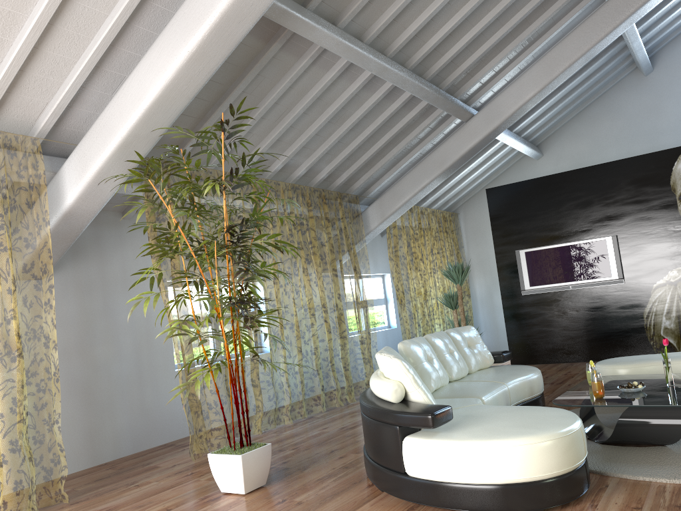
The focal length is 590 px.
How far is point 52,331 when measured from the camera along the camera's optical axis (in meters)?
8.50

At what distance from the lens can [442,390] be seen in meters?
4.47

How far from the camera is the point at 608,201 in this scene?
7.81 meters

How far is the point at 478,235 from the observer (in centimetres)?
1053

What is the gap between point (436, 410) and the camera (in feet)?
10.2

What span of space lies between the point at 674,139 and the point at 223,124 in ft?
25.3

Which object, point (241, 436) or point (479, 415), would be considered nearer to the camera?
point (479, 415)

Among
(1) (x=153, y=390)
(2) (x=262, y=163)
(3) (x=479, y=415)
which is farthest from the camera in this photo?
(2) (x=262, y=163)

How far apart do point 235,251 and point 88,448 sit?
250 cm

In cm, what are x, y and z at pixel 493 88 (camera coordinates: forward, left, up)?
(729, -189, 207)

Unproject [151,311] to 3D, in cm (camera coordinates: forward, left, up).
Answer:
(588, 188, -56)

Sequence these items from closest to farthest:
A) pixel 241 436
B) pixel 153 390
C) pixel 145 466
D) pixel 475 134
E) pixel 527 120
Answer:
pixel 241 436
pixel 145 466
pixel 153 390
pixel 475 134
pixel 527 120

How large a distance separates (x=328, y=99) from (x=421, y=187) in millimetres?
2169

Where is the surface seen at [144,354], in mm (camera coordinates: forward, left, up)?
(5737, 1905, -961)

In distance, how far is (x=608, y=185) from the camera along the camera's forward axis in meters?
7.81

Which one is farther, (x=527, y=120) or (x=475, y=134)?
(x=527, y=120)

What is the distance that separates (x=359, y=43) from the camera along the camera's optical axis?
5104 millimetres

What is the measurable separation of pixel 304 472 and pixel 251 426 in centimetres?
521

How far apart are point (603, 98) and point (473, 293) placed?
384 cm

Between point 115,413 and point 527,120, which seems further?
point 527,120

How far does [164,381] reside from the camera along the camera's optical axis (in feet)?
19.3

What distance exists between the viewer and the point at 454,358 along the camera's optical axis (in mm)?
4971

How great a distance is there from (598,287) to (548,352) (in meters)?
1.12
